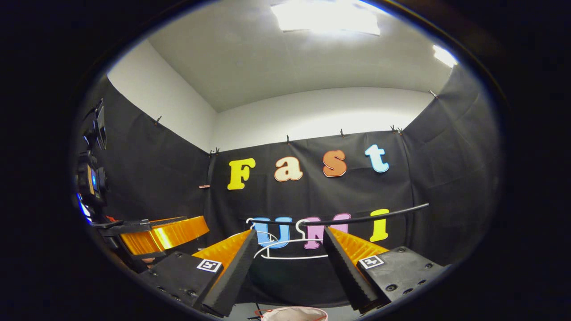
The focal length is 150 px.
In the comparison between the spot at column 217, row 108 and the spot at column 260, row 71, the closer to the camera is the spot at column 260, row 71.
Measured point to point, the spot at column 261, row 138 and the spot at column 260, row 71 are 1.13 metres apart.
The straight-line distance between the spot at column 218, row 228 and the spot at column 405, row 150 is 1.87 metres.
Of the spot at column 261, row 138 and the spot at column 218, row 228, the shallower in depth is the spot at column 218, row 228.
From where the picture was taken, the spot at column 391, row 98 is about 1.59 metres away.
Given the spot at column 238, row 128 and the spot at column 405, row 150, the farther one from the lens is the spot at column 238, row 128.
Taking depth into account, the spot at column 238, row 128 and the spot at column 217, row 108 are 0.86 metres apart.
